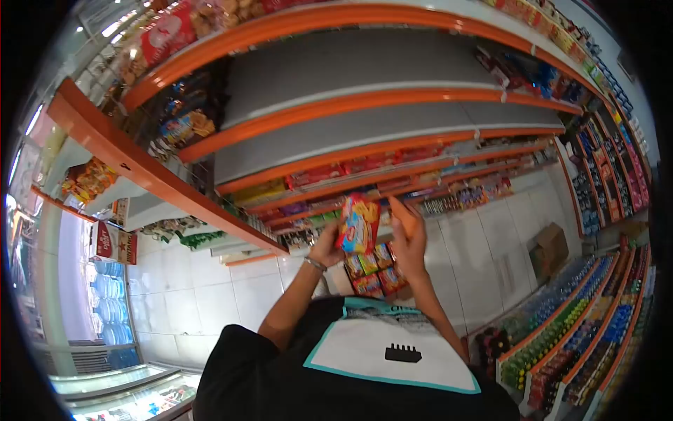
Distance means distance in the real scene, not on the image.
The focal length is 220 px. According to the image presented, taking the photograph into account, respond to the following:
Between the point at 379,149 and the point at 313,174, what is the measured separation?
21.6 cm

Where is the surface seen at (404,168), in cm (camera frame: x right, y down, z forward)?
(25.6, -18.2, 77.9)

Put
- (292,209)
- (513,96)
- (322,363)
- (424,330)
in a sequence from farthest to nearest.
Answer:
(292,209)
(513,96)
(424,330)
(322,363)

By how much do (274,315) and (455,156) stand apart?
858mm

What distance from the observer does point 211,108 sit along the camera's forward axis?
338mm

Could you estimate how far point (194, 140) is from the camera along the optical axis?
364 millimetres

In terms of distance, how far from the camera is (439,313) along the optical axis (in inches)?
15.28

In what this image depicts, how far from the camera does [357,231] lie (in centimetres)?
47.0

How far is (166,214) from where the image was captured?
57.3 centimetres

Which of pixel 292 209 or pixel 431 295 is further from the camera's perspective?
pixel 292 209

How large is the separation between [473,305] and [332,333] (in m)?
1.53

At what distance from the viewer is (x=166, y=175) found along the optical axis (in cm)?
40.2

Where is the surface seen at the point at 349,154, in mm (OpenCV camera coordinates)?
(39, -182, 623)

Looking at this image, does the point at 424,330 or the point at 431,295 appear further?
the point at 431,295

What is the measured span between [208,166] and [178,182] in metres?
0.20

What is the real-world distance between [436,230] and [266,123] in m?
1.38

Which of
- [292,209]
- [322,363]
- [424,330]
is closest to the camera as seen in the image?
[322,363]

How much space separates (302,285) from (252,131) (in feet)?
1.17

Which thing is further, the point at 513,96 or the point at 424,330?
the point at 513,96

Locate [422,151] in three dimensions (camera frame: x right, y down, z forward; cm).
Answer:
(30.4, -22.9, 69.5)

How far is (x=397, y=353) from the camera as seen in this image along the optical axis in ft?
0.81

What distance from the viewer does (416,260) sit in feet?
1.32

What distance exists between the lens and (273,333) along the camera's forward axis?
1.295 feet
